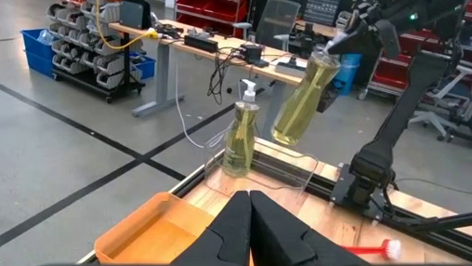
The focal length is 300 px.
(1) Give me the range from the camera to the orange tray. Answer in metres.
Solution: around 0.605 m
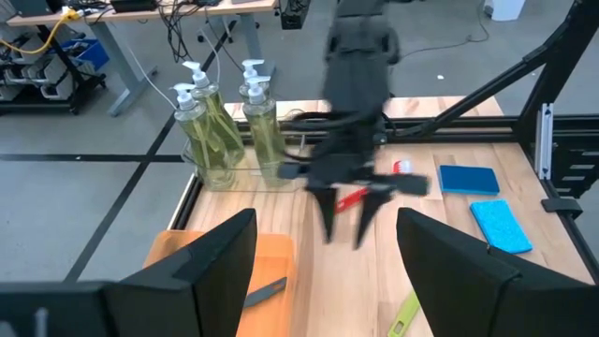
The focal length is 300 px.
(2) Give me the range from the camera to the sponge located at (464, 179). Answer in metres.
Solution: around 0.621 m
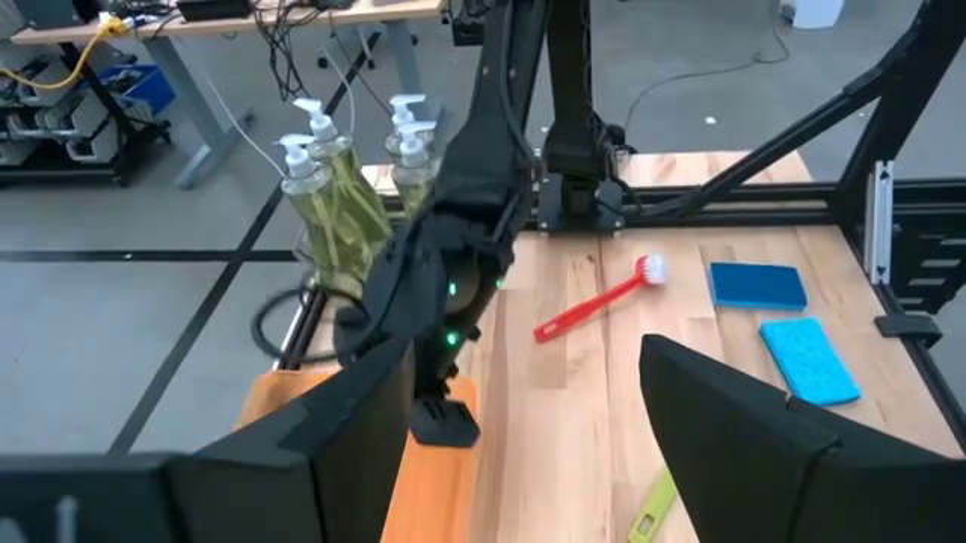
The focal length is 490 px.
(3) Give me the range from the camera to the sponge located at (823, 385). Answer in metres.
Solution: around 0.516 m
